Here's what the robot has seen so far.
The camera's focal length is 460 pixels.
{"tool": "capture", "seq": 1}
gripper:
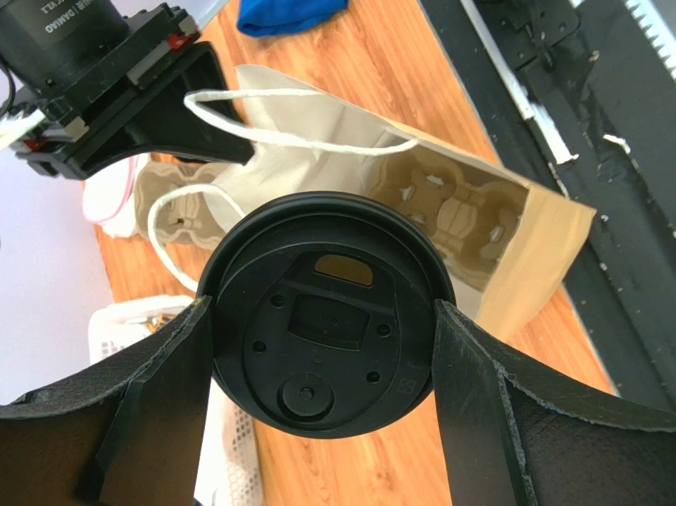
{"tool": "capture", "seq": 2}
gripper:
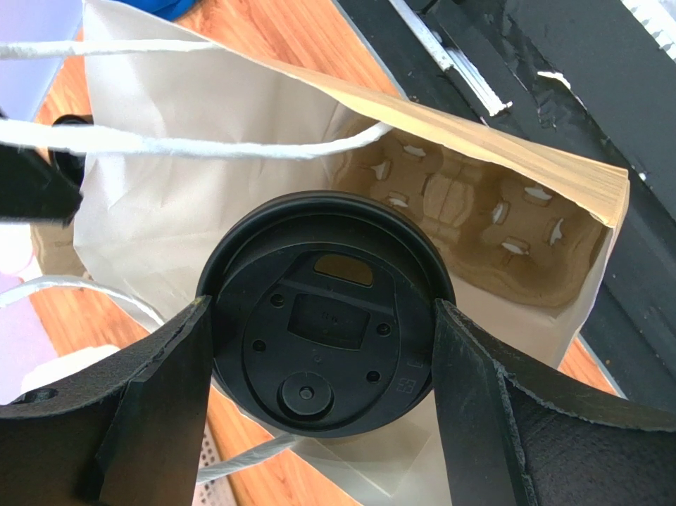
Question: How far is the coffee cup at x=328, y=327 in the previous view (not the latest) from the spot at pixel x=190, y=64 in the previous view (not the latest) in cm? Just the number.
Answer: 17.0

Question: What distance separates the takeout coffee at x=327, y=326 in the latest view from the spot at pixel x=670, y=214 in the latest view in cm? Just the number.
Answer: 29.3

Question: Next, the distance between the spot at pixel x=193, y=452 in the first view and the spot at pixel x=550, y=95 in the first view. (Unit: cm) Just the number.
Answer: 45.6

